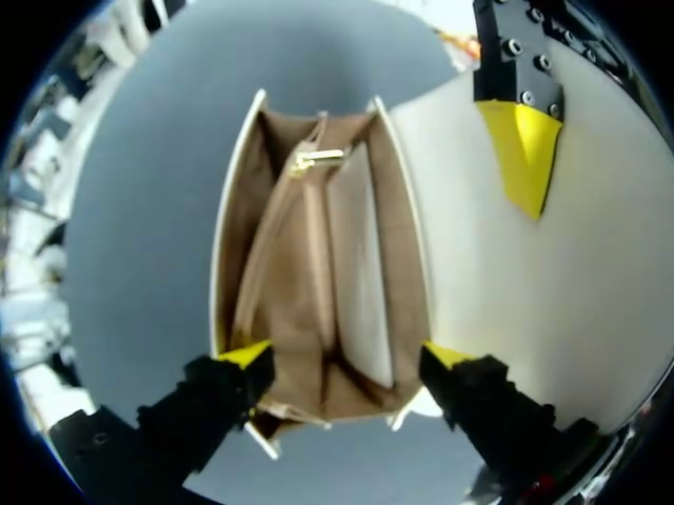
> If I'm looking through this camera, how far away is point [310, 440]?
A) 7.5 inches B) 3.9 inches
A
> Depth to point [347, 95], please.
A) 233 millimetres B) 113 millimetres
A
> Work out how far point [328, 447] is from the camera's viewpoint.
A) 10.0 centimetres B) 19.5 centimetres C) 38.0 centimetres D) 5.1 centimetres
B
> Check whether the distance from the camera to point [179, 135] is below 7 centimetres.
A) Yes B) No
B
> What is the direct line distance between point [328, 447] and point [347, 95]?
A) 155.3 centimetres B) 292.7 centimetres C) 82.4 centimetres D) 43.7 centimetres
D
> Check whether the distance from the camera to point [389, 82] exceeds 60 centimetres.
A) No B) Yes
A
